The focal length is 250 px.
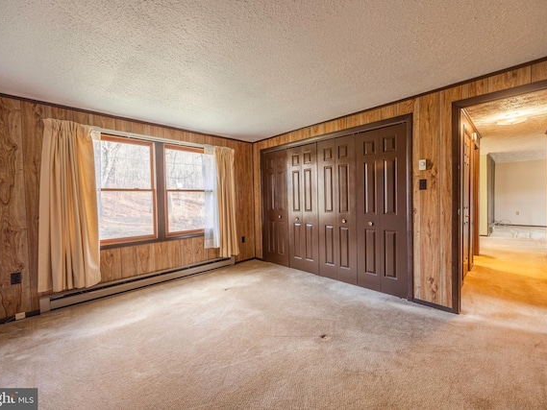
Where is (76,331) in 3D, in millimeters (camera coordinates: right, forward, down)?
(-1878, 2442, 1212)

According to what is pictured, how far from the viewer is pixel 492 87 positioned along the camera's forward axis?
7.73 ft

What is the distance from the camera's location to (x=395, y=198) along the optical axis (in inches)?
121

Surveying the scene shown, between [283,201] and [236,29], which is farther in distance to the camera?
[283,201]

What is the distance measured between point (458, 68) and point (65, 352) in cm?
418

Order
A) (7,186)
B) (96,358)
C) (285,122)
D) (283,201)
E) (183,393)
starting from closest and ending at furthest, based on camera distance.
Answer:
1. (183,393)
2. (96,358)
3. (7,186)
4. (285,122)
5. (283,201)

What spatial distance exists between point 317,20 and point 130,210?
3339mm

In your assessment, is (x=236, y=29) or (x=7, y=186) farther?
(x=7, y=186)

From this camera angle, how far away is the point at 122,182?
3.54 metres

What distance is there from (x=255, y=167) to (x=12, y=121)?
3353 millimetres

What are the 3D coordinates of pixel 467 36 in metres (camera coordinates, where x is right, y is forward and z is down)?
(1.39, 1.77, -1.21)

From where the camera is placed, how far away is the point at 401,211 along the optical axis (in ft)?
9.90

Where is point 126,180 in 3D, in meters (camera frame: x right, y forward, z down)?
(-2.06, 3.58, -0.35)

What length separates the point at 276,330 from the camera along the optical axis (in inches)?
92.7

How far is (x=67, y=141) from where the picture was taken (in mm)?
2981

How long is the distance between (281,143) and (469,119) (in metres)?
2.82

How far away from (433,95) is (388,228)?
158 centimetres

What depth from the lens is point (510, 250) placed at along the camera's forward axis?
209 inches

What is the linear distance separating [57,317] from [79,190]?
1413mm

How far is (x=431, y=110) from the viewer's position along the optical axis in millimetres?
2727

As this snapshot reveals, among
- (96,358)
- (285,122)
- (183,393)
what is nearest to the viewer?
(183,393)

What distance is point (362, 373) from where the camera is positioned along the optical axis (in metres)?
1.74
